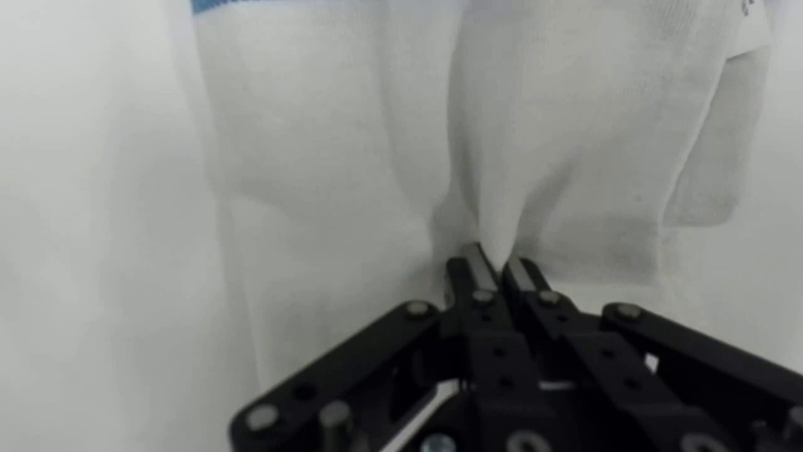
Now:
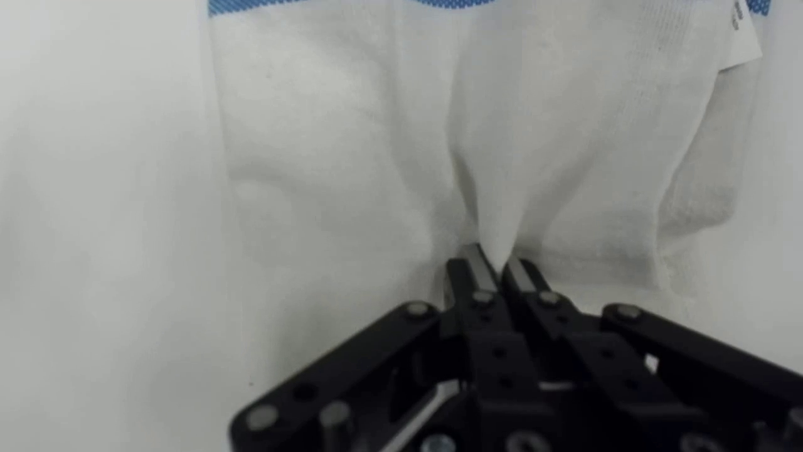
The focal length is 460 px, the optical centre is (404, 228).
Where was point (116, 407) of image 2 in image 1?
[122, 180]
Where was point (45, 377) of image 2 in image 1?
[34, 154]
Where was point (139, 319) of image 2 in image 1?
[133, 76]
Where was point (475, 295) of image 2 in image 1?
on the gripper
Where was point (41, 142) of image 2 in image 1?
out of view
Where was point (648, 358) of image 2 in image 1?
on the gripper
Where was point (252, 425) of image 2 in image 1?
on the gripper
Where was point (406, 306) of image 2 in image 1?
on the gripper
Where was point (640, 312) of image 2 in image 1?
on the gripper
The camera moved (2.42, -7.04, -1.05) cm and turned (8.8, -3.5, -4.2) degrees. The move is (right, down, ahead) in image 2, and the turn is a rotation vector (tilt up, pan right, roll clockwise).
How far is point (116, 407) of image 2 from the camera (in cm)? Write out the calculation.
Same point in image 1: (122, 180)
Lens distortion: small
Without the rotation = (122, 180) rotated by (-8.8, 3.5, 4.2) degrees = (163, 233)
Disparity in y = 233 − 407 = -174 px
Pixels from centre = 233 − 228 = 5 px
Depth = (focal length × move down − pixels from centre × move ahead) ÷ disparity = (460 × (-7.04) − 5 × (-1.05)) ÷ (-174) = (-3238.4 − (-5.25)) ÷ (-174) = -3233.15 ÷ (-174) = 18.6 cm
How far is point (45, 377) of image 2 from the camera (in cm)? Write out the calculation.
Same point in image 1: (34, 154)
Lens distortion: small
Without the rotation = (34, 154) rotated by (-8.8, 3.5, 4.2) degrees = (87, 203)
Disparity in y = 203 − 377 = -174 px
Pixels from centre = 203 − 228 = -25 px
Depth = (focal length × move down − pixels from centre × move ahead) ÷ disparity = (460 × (-7.04) − (-25) × (-1.05)) ÷ (-174) = (-3238.4 − 26.25) ÷ (-174) = -3264.65 ÷ (-174) = 18.8 cm
